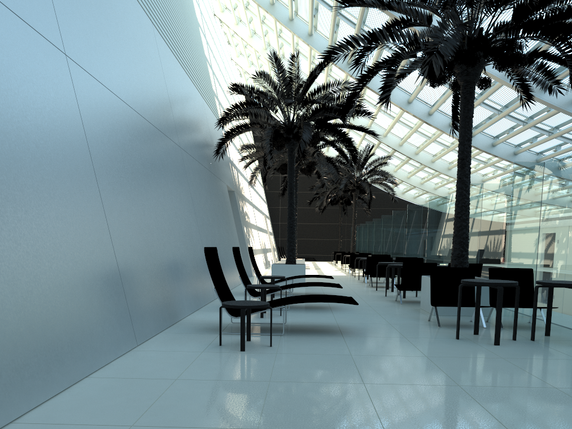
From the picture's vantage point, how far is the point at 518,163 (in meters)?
8.61

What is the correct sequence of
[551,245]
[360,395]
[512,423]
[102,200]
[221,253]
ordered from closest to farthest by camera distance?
[512,423] → [360,395] → [102,200] → [551,245] → [221,253]

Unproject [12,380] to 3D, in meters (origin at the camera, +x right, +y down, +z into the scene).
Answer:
(-1.85, 1.11, 3.19)

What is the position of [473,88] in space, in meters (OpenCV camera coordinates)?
(3.31, -2.17, 9.25)

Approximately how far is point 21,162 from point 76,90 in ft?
6.16

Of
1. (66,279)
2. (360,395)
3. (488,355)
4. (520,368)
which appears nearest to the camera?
(360,395)

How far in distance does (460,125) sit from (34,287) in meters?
7.79

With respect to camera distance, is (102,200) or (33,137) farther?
(102,200)

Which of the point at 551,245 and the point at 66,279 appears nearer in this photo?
the point at 66,279

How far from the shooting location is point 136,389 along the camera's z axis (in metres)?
3.84

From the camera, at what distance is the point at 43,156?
4.57m

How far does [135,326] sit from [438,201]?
10695 millimetres

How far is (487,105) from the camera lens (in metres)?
17.9

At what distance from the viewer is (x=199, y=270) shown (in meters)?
9.69

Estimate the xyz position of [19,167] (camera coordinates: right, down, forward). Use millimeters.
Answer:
(-2142, -363, 4096)

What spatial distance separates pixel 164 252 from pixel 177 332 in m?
1.54

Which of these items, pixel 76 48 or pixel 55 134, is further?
pixel 76 48

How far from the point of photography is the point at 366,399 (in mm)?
3641

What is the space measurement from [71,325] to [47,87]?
2357 millimetres

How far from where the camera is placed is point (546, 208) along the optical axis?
834 centimetres

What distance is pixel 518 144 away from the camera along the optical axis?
815 inches

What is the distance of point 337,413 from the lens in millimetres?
3305

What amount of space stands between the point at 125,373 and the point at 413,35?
23.3 ft
